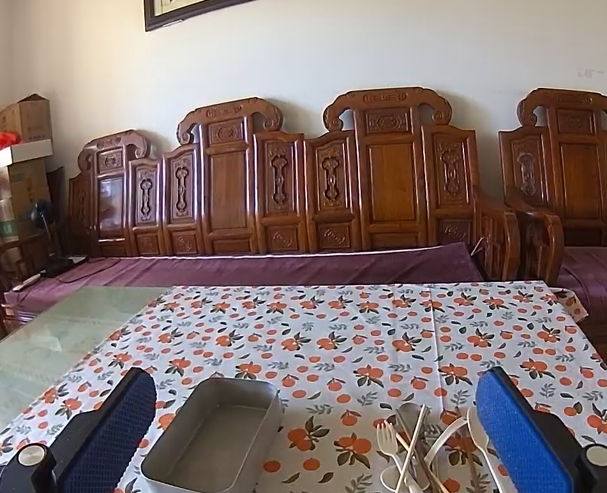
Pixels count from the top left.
(1) How far into the scene is pixel (479, 199), counting from the camera?
Solution: 1.33 meters
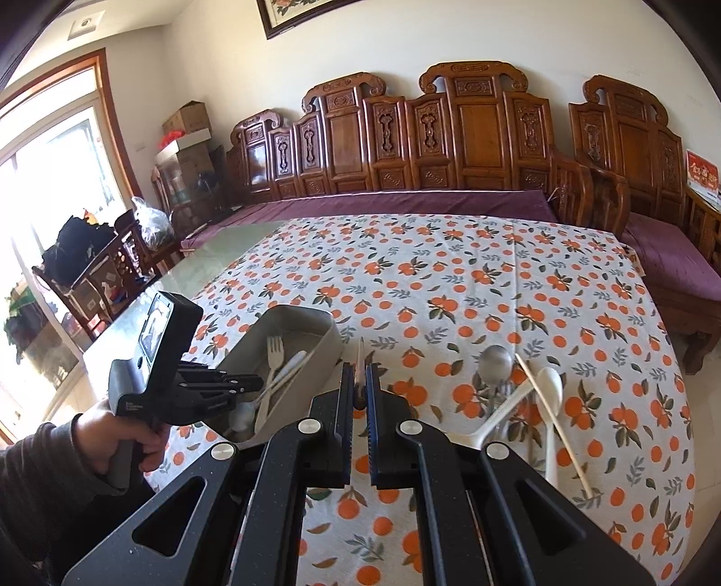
(2) How far into the scene is pixel (229, 83), counting from the camera?
Solution: 1.43 meters
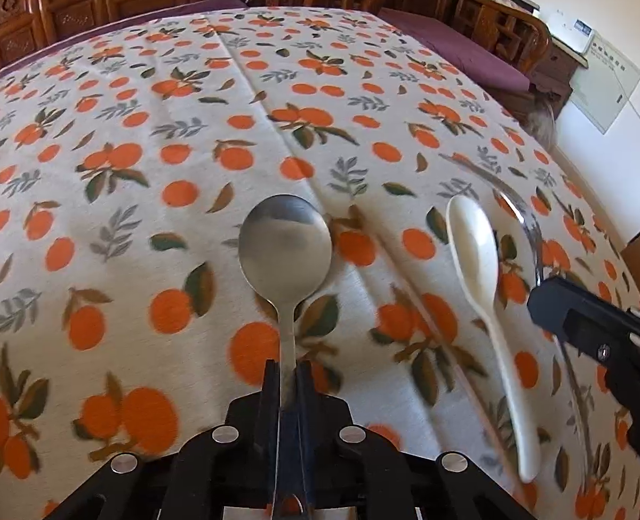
(3) How far into the scene is pixel (485, 392), counting from the camera?
Solution: 0.14 meters
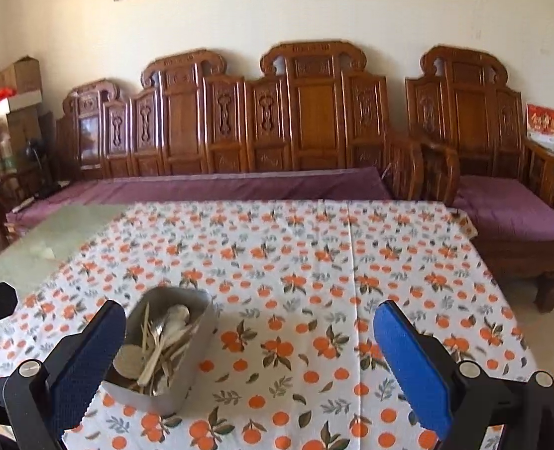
(4) How far into the scene is pixel (32, 23), counting from the camera?
Solution: 1.37 meters
